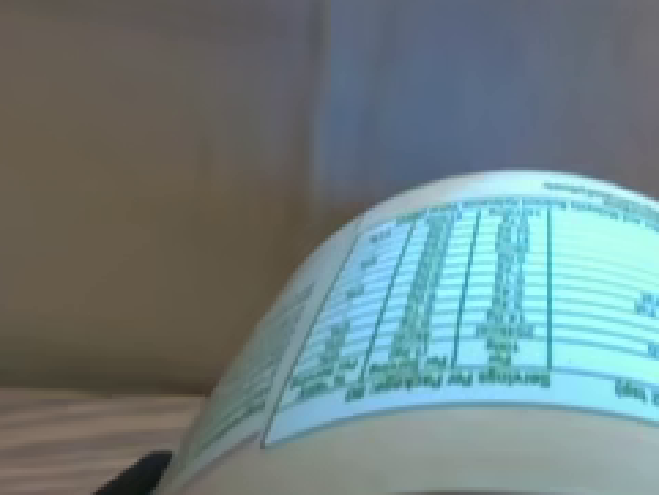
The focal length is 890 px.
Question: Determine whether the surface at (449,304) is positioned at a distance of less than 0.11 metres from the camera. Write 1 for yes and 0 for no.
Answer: 1

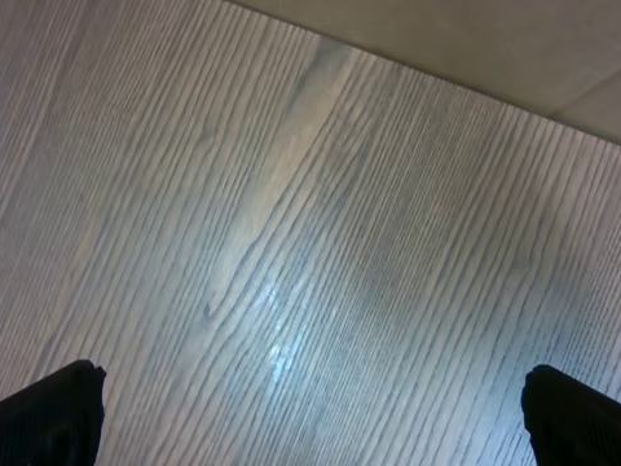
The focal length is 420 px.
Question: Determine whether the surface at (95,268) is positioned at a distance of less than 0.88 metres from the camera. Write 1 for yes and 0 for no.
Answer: 1

